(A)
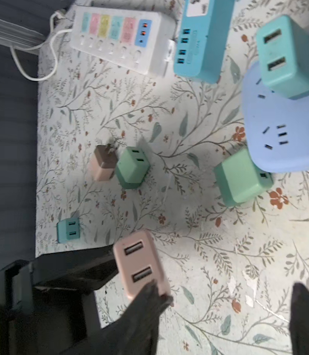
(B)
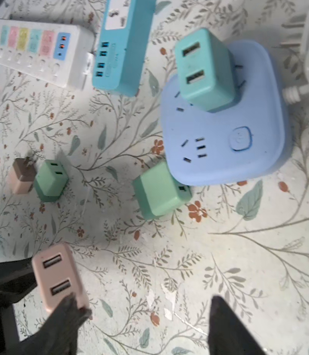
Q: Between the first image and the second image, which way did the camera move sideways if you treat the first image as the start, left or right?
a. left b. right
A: b.
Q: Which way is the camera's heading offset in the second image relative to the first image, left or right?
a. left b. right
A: b.
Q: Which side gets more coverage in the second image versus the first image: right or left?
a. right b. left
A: a.
